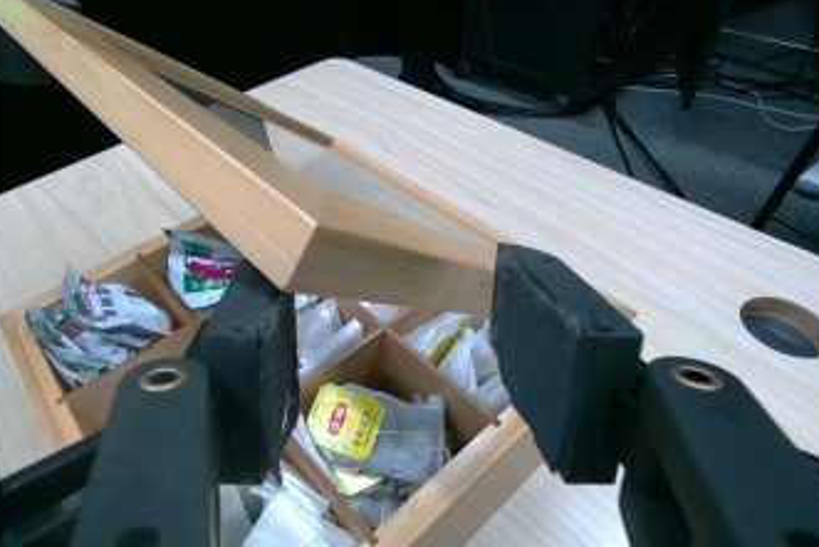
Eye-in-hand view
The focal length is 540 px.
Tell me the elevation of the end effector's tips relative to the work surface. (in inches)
8
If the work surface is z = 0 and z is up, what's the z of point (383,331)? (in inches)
3
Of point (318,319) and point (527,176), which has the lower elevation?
point (527,176)
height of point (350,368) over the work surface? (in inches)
3
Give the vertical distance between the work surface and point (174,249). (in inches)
3
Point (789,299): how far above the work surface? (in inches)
0
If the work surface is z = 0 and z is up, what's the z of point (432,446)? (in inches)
2
